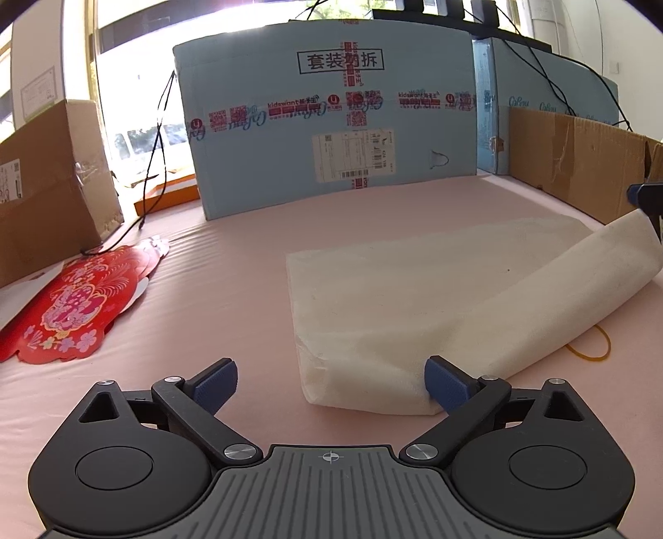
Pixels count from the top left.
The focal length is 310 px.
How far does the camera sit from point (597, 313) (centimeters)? 14.8 cm
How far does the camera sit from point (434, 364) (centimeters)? 12.9 cm
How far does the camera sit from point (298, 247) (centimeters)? 30.9 cm
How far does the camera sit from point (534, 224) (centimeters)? 30.8 cm
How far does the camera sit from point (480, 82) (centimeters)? 44.3 cm
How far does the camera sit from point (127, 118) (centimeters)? 169.6 cm
